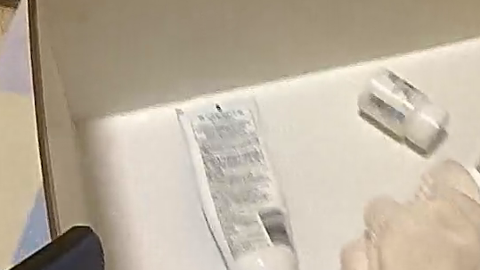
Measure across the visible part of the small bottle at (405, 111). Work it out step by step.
True span ≈ 3.1 cm
Endpoints: (388, 136), (420, 91)
Span in pixels = √((420 - 388)² + (136 - 91)²) = 55 px
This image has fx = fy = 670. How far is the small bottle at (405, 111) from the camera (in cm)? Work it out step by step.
Distance from the camera = focal length · true span / span in pixels = 670 · 3.1 / 55 = 37.8 cm
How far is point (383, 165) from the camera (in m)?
0.367
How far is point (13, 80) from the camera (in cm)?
38.4
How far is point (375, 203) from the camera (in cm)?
30.3
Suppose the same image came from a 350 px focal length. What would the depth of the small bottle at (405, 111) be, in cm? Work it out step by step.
Distance from the camera = focal length · true span / span in pixels = 350 · 3.1 / 55 = 19.7 cm
